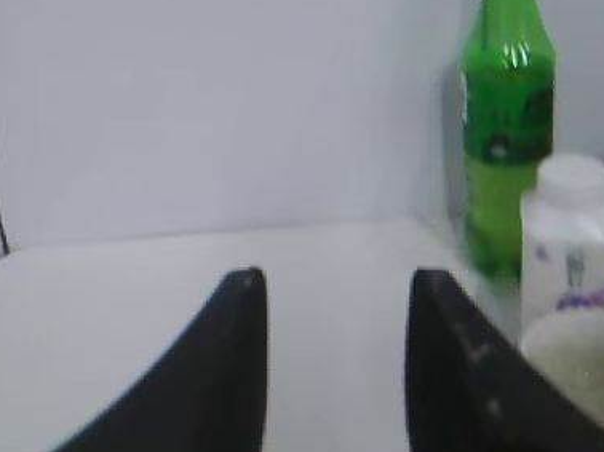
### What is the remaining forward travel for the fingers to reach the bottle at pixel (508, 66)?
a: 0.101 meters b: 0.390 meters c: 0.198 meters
b

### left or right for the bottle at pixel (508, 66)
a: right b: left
a

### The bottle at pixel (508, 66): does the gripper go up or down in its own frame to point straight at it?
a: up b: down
b

